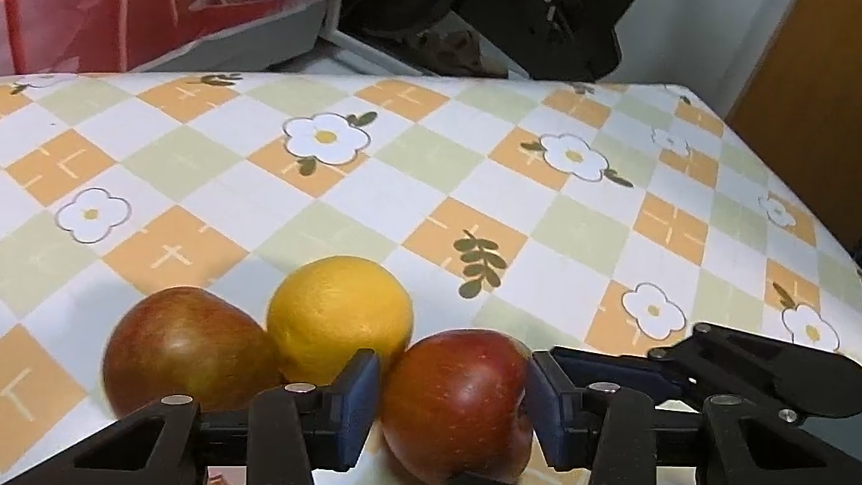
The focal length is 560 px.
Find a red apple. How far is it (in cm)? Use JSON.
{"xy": [450, 412], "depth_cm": 18.2}
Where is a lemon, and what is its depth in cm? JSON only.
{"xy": [333, 307], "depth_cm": 20.2}
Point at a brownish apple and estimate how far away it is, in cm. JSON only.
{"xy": [184, 341], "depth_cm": 16.7}
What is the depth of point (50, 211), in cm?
25.1
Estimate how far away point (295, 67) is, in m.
1.25
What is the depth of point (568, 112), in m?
0.46
